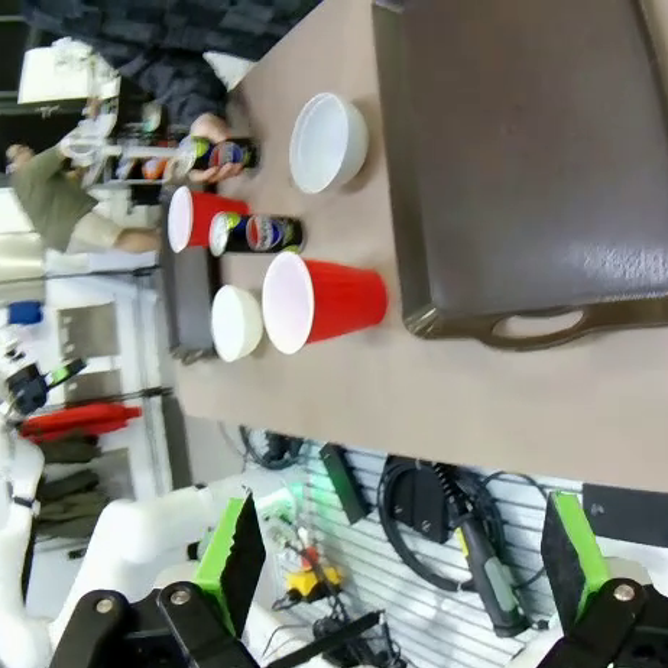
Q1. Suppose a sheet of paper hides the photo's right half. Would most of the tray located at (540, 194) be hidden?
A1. yes

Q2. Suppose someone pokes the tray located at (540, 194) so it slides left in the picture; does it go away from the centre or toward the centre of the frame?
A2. toward the centre

